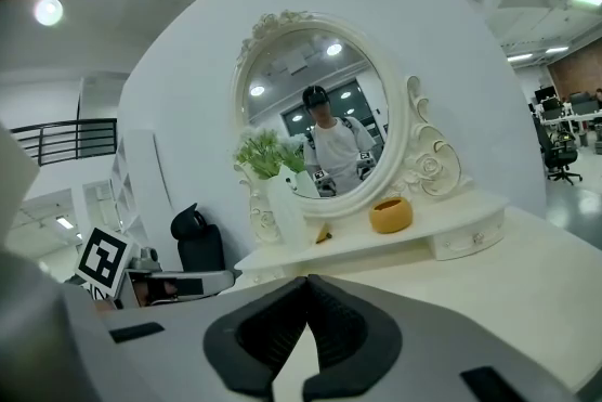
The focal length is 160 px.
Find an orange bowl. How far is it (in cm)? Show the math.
Pixel: (389, 215)
Edge pixels: (369, 219), (412, 211)
Apparent span = sqrt((412 - 369)^2 + (219 - 211)^2) = 44 px
True span: about 9.4 cm
Depth = focal length * true span / apparent span = 160 * 9.4 / 44 = 34.2 cm
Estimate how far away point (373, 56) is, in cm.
34.5
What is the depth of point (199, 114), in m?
0.710
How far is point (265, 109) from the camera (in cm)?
52.5
